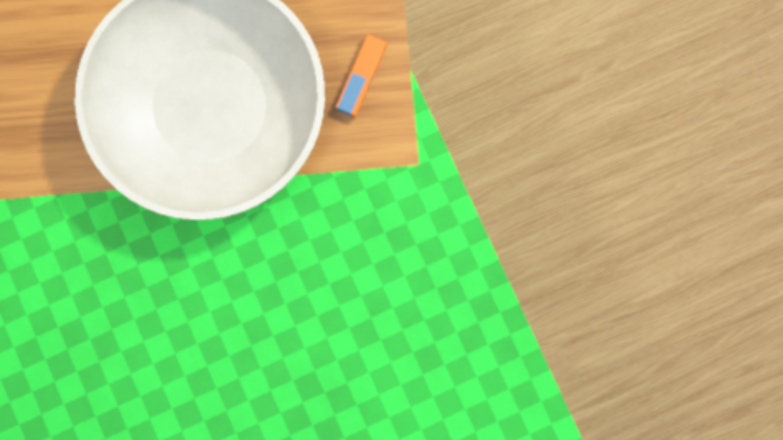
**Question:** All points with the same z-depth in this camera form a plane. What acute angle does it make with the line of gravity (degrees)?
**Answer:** 86

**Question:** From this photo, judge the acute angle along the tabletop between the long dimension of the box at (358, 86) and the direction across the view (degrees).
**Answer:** 67

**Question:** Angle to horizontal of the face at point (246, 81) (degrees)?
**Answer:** 0

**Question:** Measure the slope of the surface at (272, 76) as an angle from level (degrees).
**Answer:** 25

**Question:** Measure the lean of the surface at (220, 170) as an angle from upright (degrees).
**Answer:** 66

